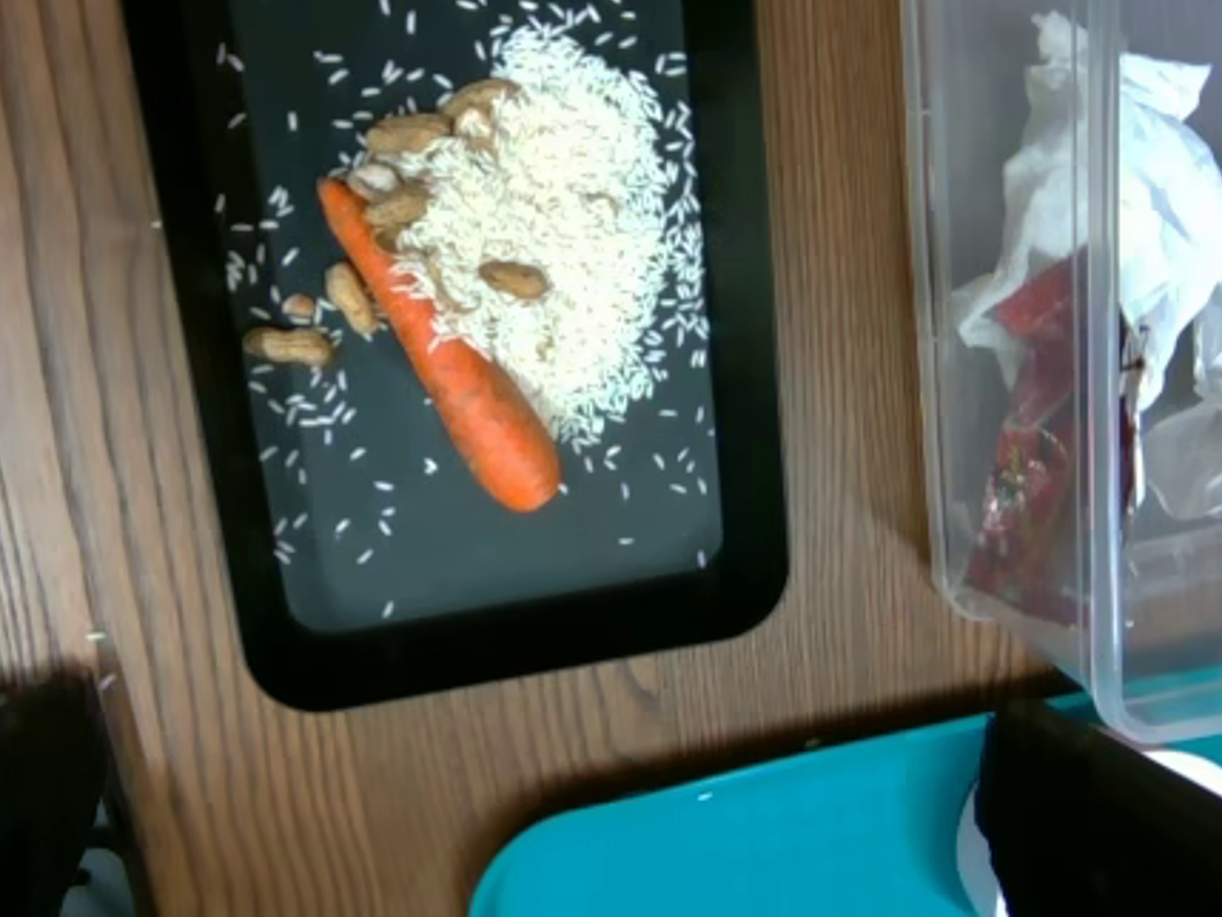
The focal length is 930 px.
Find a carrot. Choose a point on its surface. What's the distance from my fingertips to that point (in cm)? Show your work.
Where the fingertips would meet: at (535, 734), depth ≈ 9.5 cm
Carrot: at (499, 437), depth ≈ 31.2 cm
Ahead = object depth − fingertip depth = 31.2 − 9.5 = 21.7 cm
Right of the fingertips ≈ -1.4 cm
Down from the fingertips ≈ -2.4 cm
Total distance = √(ahead² + right² + down²) = √(21.7² + (-1.4)² + (-2.4)²) = 21.9 cm
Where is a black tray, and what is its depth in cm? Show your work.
Pixel: (494, 593)
Opposite edges: (179, 303), (767, 262)
Size in the image = √((767 − 179)² + (303 − 262)²) = 589 px
Physical size ≈ 20.5 cm
Distance from the camera = focal length × physical size ÷ size in the image = 930 × 20.5 ÷ 589 = 32.4 cm
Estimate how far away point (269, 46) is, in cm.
29.7
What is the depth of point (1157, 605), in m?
0.387
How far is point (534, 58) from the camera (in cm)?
31.0
